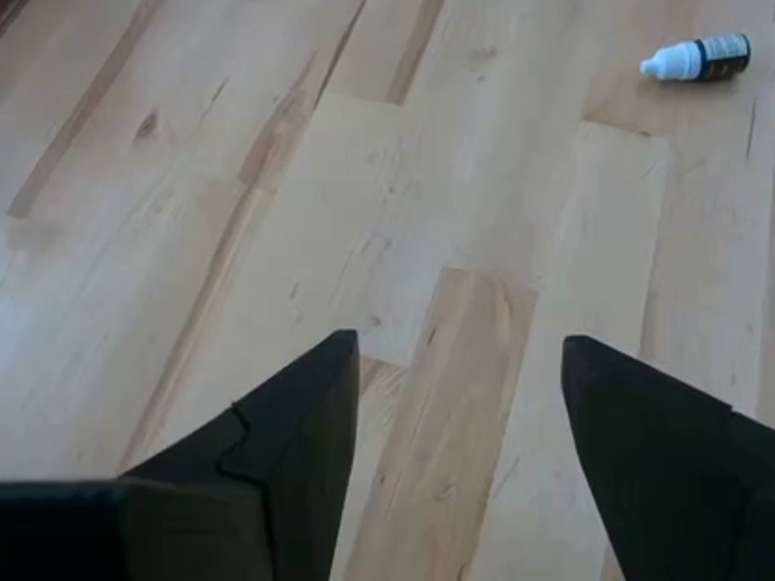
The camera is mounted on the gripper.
Is the target, the dark bottle located at column 697, row 58, left or right of where the fingers are?
Right, I think.
Along the line the hand is pointing, how far ahead of the fingertips does the dark bottle located at column 697, row 58 lie (centimeters)? Roughly is fine.
Roughly 20 centimetres.
